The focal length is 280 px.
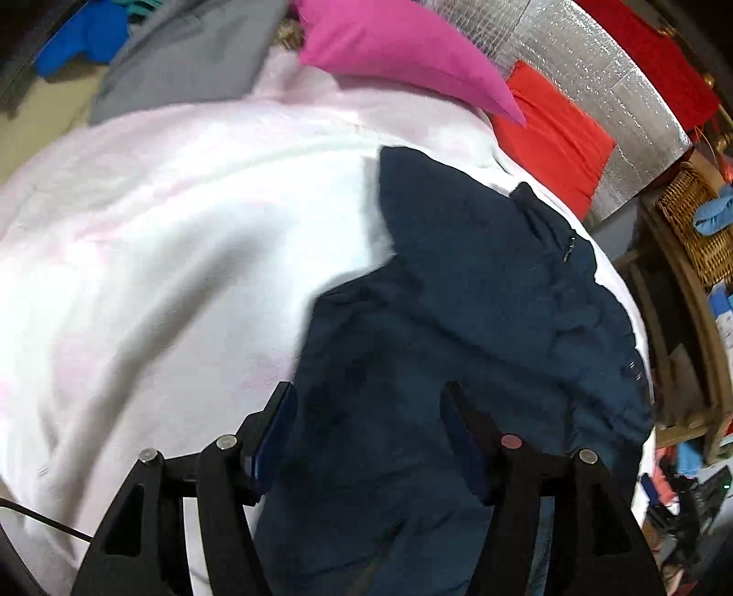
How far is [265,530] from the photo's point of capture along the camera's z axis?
97mm

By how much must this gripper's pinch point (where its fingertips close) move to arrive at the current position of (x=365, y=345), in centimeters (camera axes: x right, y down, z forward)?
(0.0, -1.8, 2.9)

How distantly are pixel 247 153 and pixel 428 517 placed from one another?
0.31 m

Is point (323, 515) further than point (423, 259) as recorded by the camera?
No

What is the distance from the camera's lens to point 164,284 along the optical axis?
140 mm

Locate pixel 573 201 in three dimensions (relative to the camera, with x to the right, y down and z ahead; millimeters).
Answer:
(564, -308, 564)

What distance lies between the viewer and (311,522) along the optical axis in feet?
0.35

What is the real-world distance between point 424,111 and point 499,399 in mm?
418

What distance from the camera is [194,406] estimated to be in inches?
4.83

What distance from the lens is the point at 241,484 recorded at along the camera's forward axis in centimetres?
6.1

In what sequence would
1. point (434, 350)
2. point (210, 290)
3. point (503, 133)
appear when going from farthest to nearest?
point (503, 133)
point (434, 350)
point (210, 290)

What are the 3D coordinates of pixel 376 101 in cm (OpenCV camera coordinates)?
(1.7, -32.9, 34.2)

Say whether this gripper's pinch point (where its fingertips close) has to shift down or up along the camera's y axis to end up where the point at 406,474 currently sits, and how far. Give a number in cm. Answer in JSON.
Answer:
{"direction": "down", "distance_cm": 4.9}

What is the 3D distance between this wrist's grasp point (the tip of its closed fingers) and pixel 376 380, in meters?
0.02

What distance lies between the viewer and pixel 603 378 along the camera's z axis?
0.18m

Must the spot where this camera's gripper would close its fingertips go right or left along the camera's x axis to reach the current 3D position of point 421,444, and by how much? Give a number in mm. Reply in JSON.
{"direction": "right", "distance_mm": 31}

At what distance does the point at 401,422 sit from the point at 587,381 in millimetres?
172

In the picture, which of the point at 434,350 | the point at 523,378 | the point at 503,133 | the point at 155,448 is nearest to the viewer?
the point at 155,448

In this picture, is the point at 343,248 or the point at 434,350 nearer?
the point at 434,350

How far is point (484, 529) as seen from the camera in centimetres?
12.7

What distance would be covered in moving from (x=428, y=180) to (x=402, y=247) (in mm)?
87

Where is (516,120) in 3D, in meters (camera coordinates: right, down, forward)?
(0.264, -0.341, 0.353)

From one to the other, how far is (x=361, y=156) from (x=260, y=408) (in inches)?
10.63

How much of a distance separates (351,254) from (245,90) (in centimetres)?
33.1

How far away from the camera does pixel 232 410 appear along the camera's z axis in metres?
0.13

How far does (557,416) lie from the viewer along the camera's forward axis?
195mm

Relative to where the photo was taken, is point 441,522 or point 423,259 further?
point 423,259
